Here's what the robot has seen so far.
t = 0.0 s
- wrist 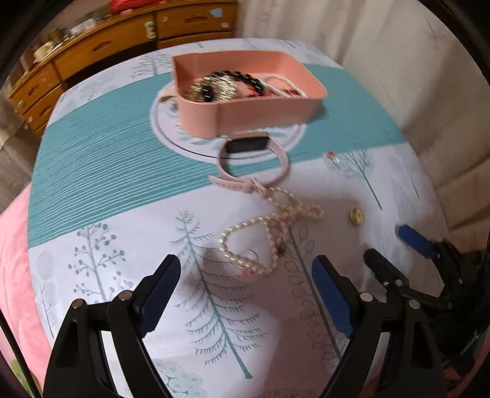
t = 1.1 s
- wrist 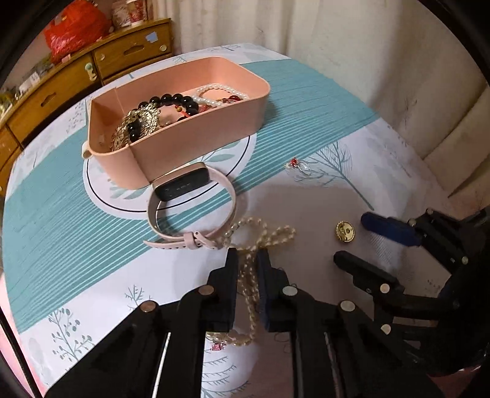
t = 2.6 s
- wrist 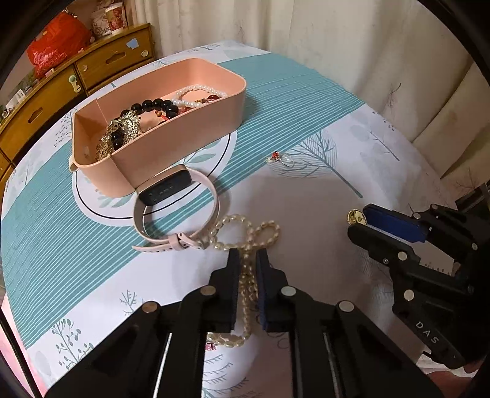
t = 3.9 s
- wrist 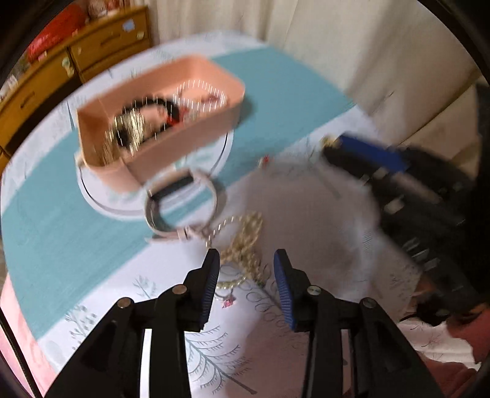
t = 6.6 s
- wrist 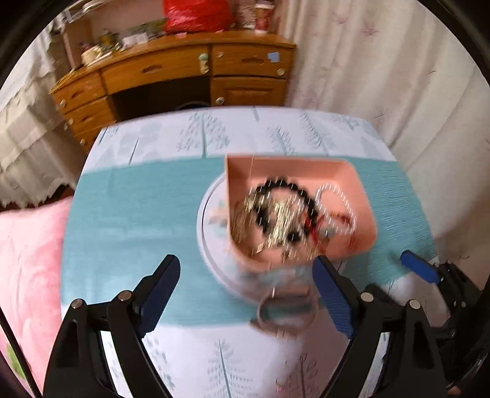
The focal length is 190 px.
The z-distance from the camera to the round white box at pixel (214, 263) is 20 cm.
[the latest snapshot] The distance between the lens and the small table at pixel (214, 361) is 15 cm.
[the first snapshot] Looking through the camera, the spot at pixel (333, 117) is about 23 cm away.
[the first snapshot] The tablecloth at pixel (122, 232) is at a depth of 14 cm.
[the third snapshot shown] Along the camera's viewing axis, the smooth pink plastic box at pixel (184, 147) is 15 cm out.
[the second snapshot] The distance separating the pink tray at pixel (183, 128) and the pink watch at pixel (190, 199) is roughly 6 cm.
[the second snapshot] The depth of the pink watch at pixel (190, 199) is 15 cm.
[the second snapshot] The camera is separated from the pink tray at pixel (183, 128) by 13 cm.
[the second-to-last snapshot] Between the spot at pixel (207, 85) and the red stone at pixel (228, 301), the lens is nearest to the red stone at pixel (228, 301).
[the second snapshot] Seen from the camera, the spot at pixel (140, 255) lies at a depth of 12 cm.
